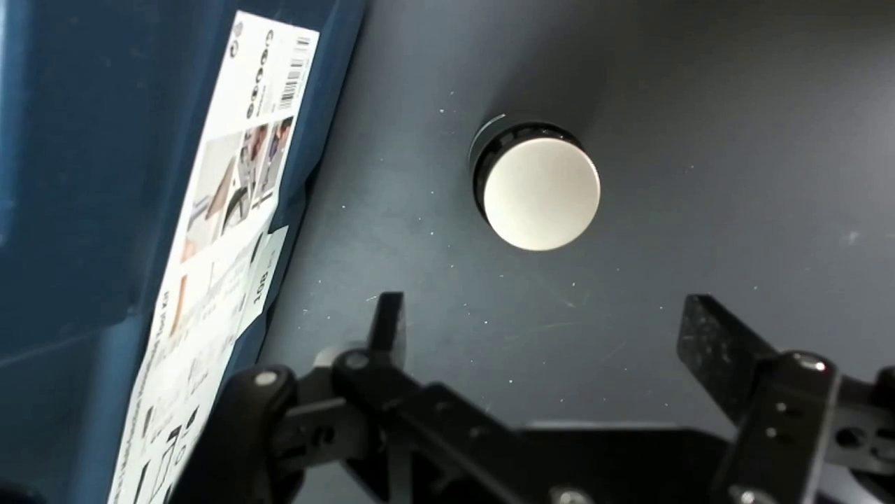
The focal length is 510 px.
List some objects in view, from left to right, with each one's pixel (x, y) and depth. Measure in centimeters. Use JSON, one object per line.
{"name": "blue plastic toolbox", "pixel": [105, 106], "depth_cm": 10.7}
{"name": "silver round knob", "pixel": [541, 194], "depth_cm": 23.9}

